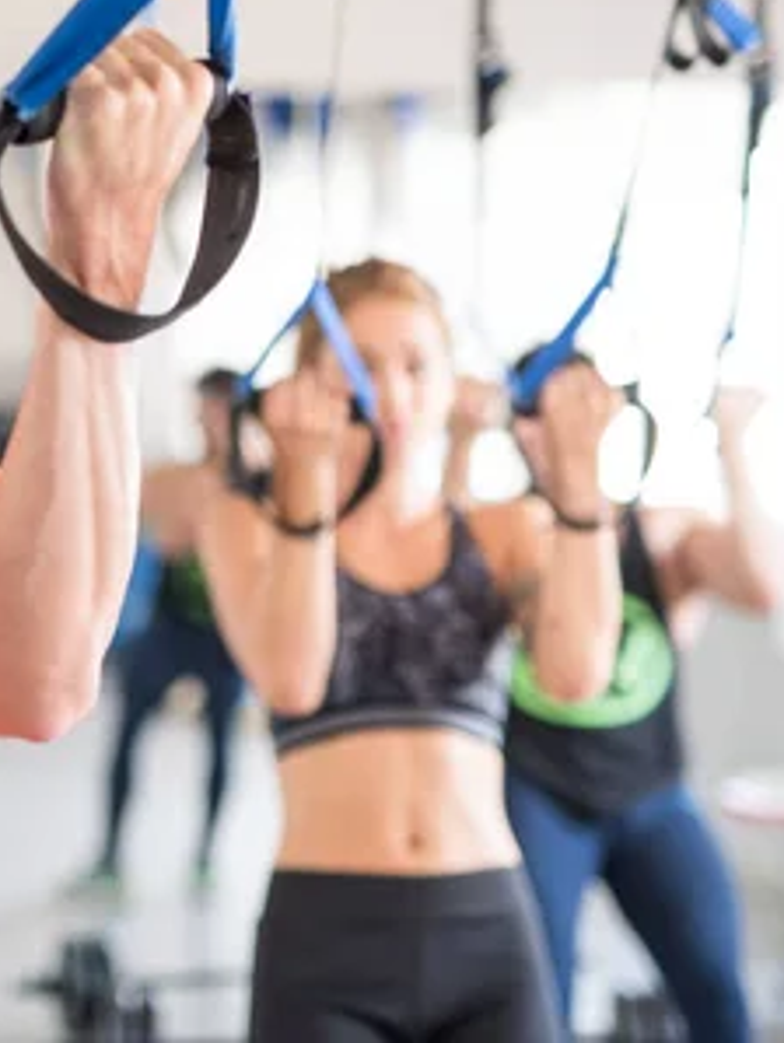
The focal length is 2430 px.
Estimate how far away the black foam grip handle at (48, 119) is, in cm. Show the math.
Edge pixels: (0, 130), (256, 130)
True size ~ 14.2 cm
Size in the image = 256 - 0 = 256 px
Depth = focal length * true size / size in the image = 2430 * 14.2 / 256 = 134.8 cm
